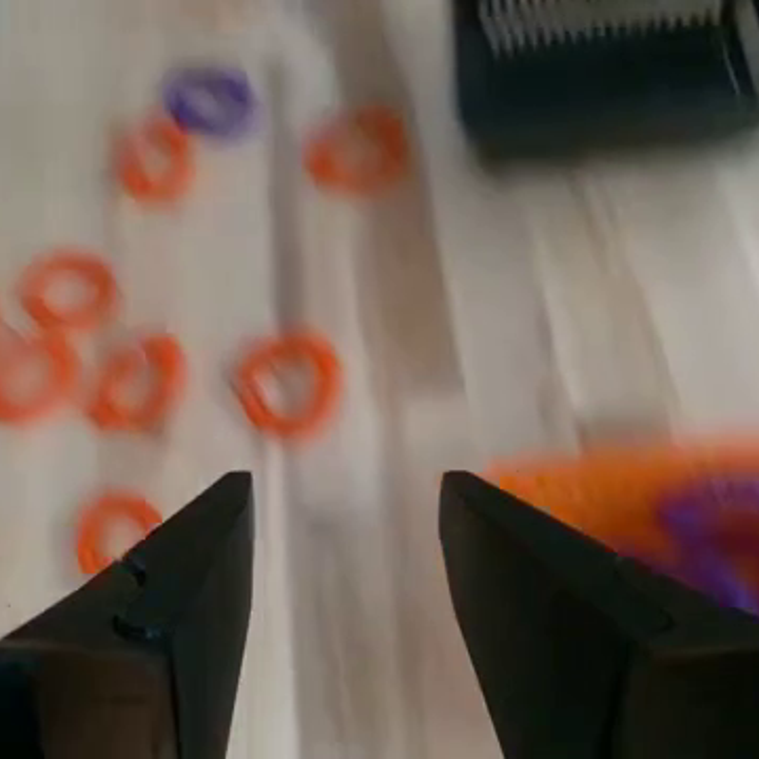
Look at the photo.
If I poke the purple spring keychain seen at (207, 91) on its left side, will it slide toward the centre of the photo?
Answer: yes
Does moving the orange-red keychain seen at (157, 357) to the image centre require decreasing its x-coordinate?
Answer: no
